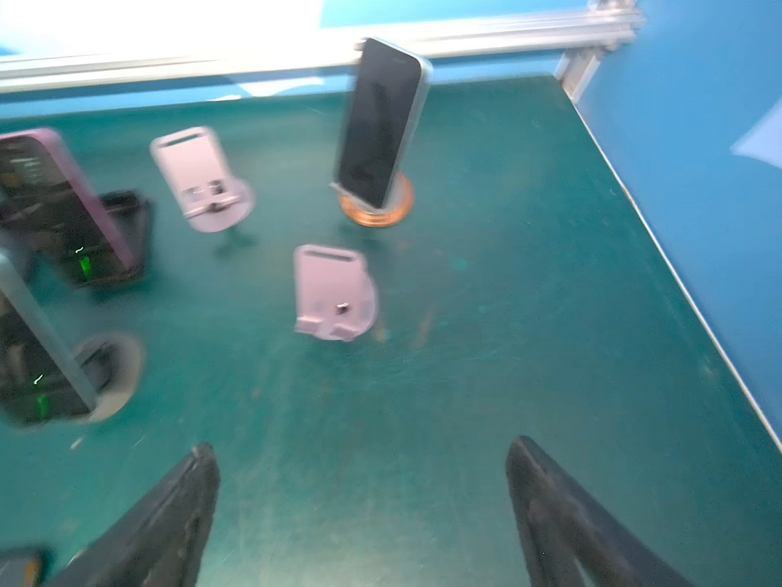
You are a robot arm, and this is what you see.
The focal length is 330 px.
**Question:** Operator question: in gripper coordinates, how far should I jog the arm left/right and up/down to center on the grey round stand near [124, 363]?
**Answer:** Left: 23.4 cm, down: 14.3 cm

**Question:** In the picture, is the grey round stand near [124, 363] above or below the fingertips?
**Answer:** Above

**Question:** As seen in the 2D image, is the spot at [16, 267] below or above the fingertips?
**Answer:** Above

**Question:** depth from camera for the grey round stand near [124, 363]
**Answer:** 33.7 cm

